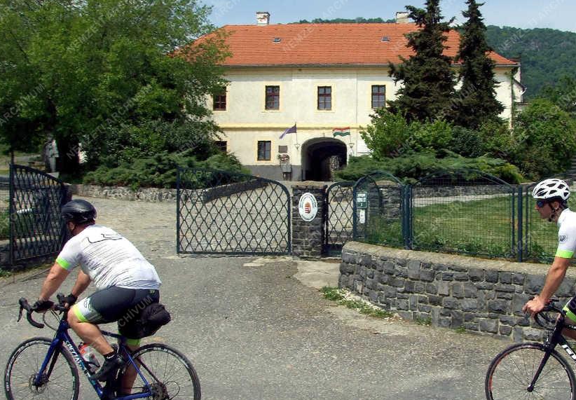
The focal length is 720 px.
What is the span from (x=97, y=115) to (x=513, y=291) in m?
26.1

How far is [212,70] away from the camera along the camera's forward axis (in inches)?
1450

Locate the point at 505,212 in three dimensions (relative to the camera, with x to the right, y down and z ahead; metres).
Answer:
(2.64, 0.15, 8.68)

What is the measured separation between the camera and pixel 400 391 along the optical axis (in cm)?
634

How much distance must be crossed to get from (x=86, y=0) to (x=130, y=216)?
15.0m

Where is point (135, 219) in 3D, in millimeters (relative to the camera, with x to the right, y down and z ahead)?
(-4349, 562, 20750)

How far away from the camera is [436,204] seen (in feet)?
31.8

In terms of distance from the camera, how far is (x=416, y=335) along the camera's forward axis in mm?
8331

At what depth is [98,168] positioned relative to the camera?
29199 millimetres

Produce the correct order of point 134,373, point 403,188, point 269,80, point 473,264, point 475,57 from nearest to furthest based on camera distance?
point 134,373 → point 473,264 → point 403,188 → point 475,57 → point 269,80

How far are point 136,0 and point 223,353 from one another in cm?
2953

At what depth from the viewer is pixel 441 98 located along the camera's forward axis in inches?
1313

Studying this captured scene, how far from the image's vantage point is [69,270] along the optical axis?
5.27m

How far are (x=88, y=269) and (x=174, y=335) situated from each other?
3.48 m

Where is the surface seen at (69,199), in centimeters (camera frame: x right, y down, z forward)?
(-408, -1, 1360)

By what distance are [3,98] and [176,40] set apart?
29.8 ft

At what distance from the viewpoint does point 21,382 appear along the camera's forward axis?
5529 mm

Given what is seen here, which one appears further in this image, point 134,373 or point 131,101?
point 131,101

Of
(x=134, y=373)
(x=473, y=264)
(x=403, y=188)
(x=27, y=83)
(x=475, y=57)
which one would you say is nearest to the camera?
(x=134, y=373)

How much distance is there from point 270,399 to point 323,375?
0.87 m

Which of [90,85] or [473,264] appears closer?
[473,264]

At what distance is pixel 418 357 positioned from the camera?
7.46m

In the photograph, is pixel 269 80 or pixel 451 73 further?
pixel 269 80
